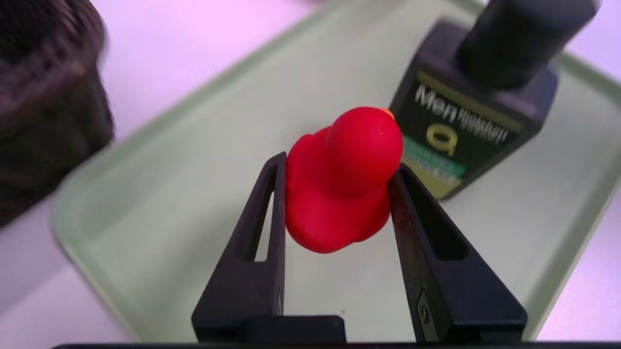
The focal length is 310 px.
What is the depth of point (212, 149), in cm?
21.9
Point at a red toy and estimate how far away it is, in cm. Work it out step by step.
Position in the image: (340, 179)
Edges: (343, 248), (344, 112)
Size in the image = √((344 − 343)² + (248 − 112)²) = 136 px
Actual size ≈ 4.6 cm
Distance from the camera = focal length × actual size / size in the image = 310 × 4.6 / 136 = 10.5 cm
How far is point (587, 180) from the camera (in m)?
0.226
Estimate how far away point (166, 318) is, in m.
0.173
